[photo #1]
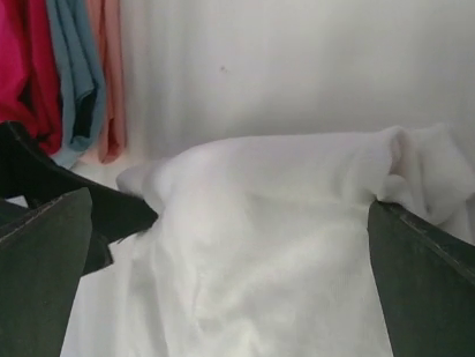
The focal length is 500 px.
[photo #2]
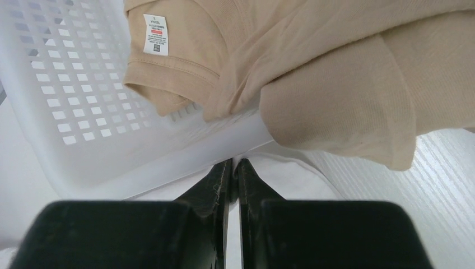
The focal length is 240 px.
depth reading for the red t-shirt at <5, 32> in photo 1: 0.359 m.
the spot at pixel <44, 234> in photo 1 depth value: 0.114 m.
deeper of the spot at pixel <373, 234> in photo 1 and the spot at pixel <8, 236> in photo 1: The spot at pixel <373, 234> in photo 1.
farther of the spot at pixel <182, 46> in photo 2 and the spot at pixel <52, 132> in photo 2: The spot at pixel <182, 46> in photo 2.
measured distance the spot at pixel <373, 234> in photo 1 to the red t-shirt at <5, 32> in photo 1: 0.323 m.
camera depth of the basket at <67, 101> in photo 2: 0.190 m.
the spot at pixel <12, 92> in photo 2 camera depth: 0.171 m.
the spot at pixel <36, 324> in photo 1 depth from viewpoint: 0.111 m.
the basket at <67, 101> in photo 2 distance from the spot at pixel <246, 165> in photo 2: 0.161 m.
